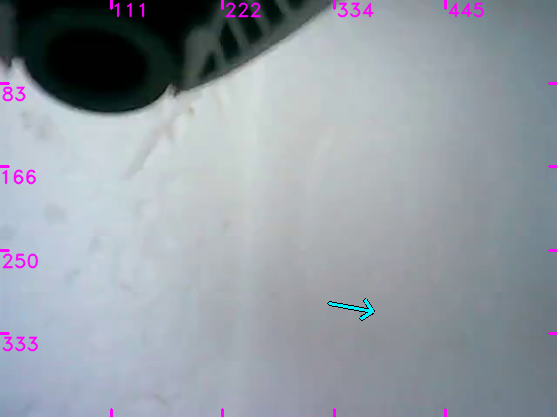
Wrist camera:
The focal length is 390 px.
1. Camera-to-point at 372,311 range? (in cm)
~24.1 centimetres
